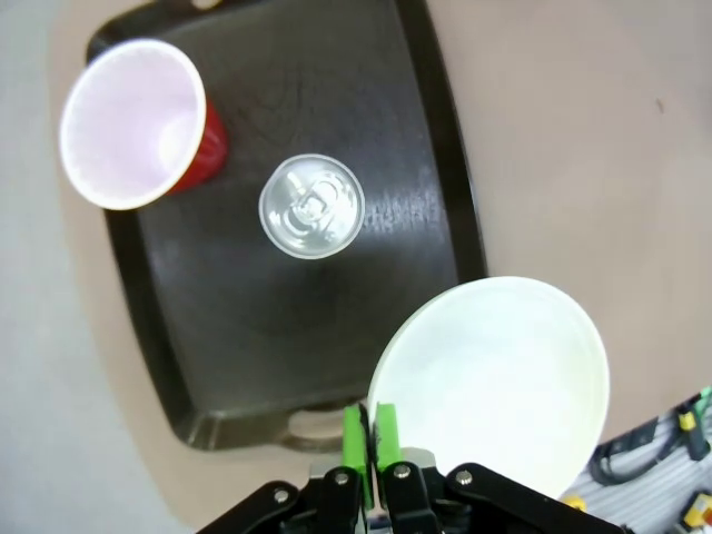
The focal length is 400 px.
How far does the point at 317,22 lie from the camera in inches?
11.04

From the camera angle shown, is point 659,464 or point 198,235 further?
point 659,464

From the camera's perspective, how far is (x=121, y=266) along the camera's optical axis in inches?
11.52

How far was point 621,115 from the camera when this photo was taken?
29.2 cm

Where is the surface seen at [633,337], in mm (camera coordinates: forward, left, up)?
(326, -283, -61)

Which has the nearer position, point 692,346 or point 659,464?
point 692,346

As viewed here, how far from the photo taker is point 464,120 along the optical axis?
29.2cm

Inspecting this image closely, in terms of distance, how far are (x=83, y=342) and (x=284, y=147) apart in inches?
10.23

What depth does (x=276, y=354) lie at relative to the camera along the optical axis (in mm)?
328

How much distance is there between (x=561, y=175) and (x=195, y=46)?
323 mm

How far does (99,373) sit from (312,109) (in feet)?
1.01

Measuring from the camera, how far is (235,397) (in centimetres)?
33.5

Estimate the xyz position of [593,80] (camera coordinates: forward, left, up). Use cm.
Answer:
(28.7, -22.2, 17.6)

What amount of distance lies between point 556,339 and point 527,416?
0.04 meters

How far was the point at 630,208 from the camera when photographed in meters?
0.31

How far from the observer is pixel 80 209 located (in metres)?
0.30

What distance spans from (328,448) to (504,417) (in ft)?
0.70

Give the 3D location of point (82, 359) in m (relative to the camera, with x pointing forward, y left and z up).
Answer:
(0.328, 0.256, -0.082)

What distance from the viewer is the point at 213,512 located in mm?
357

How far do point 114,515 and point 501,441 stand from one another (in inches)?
18.12

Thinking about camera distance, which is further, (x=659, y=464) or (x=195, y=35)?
(x=659, y=464)
